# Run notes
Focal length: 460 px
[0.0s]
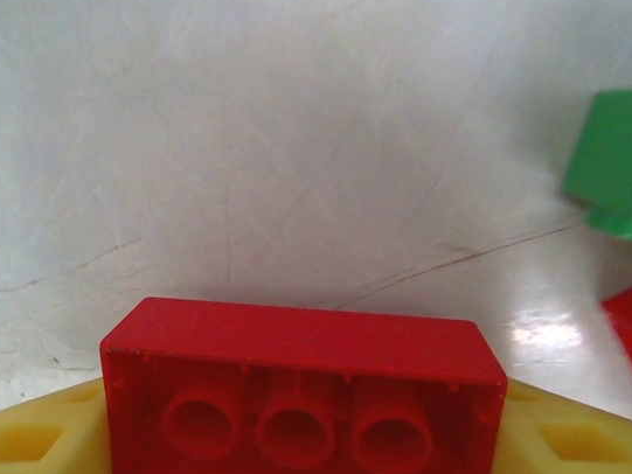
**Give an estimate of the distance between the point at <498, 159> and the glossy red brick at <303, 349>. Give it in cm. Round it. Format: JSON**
{"value_cm": 5}

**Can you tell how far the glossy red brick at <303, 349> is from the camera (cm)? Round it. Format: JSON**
{"value_cm": 8}

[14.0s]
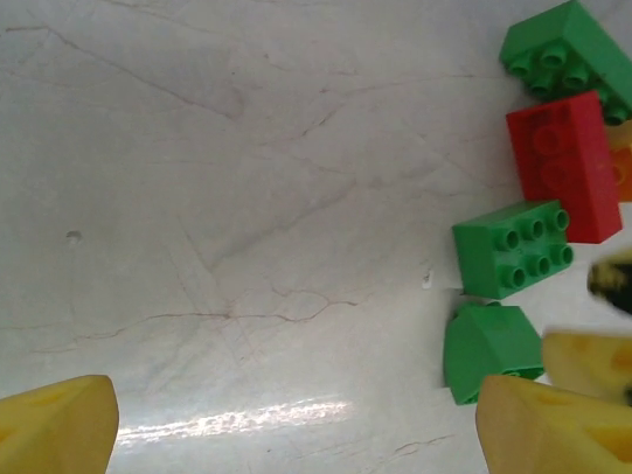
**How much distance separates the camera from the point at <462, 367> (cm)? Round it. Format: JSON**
{"value_cm": 19}

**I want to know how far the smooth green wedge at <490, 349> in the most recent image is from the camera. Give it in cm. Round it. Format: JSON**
{"value_cm": 18}

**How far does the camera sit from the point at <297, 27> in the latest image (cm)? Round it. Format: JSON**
{"value_cm": 16}

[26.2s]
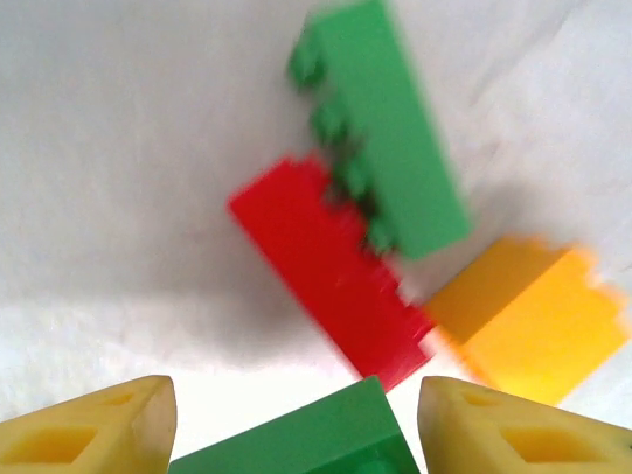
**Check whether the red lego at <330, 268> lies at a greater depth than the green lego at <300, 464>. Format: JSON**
{"value": true}

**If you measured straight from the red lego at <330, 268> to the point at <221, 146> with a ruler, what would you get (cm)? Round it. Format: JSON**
{"value_cm": 5}

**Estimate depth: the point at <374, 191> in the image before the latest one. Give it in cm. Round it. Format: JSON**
{"value_cm": 18}

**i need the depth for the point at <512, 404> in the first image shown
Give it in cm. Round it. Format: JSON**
{"value_cm": 8}

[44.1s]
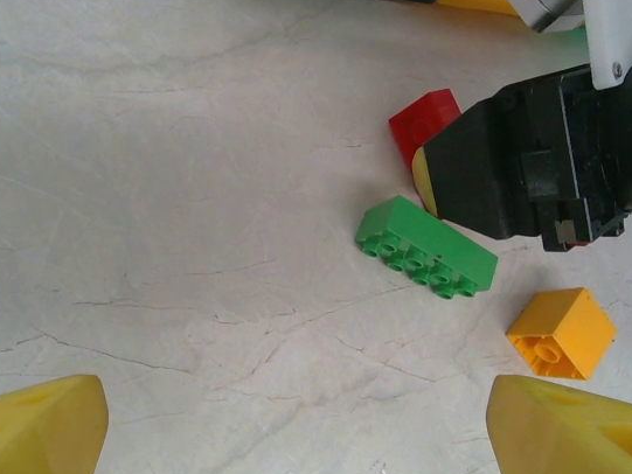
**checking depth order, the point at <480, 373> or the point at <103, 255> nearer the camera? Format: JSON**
{"value": "point at <103, 255>"}

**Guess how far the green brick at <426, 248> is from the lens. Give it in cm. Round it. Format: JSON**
{"value_cm": 22}

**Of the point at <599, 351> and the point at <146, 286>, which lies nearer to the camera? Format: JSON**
{"value": "point at <146, 286>"}

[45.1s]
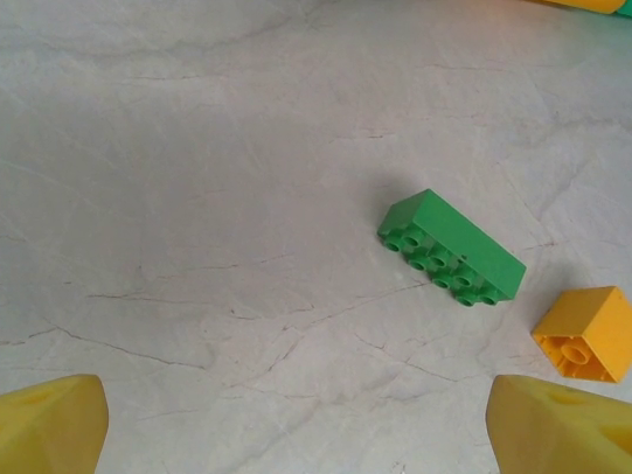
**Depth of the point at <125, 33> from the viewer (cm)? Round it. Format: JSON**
{"value_cm": 20}

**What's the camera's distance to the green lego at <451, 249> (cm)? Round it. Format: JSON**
{"value_cm": 21}

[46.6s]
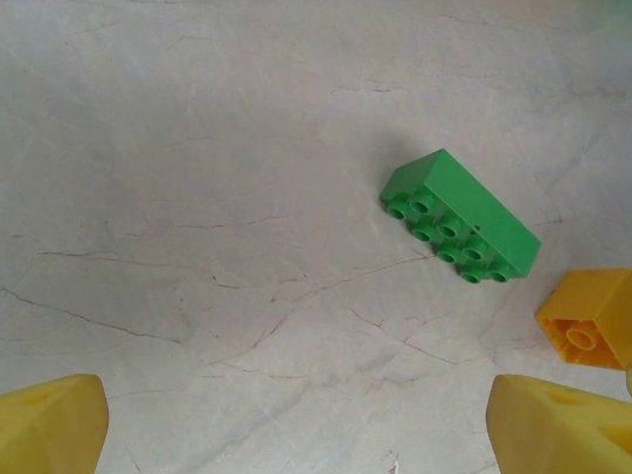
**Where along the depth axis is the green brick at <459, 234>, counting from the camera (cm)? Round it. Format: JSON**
{"value_cm": 19}

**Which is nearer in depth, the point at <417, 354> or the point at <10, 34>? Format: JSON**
{"value": "point at <10, 34>"}

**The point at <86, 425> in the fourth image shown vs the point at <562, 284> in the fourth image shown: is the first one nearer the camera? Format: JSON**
{"value": true}

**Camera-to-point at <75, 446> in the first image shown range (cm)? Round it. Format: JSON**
{"value_cm": 6}

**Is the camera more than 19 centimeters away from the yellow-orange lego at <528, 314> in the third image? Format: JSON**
{"value": false}

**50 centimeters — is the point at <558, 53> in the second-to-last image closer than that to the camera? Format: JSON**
{"value": true}

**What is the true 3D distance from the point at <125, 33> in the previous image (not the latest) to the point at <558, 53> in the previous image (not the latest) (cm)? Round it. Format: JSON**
{"value_cm": 27}

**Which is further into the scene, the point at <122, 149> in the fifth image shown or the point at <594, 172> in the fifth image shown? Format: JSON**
{"value": "point at <594, 172> in the fifth image shown"}

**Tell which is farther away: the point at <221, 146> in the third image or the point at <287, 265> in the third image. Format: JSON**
{"value": "point at <221, 146> in the third image"}

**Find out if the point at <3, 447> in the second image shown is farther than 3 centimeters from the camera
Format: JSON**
{"value": true}

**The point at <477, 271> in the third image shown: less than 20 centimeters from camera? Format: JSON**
{"value": true}

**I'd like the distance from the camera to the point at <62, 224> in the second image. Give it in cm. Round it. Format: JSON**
{"value_cm": 13}

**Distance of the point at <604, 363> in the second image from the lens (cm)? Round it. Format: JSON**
{"value_cm": 12}

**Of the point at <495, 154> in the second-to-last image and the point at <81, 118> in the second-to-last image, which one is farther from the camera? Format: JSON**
{"value": "point at <495, 154> in the second-to-last image"}

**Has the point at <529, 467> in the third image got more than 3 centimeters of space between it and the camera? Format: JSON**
{"value": true}

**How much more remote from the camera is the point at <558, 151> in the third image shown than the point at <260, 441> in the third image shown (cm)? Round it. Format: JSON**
{"value_cm": 6}

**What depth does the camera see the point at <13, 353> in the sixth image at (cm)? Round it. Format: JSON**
{"value_cm": 14}

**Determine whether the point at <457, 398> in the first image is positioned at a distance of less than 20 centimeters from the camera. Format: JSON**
{"value": true}

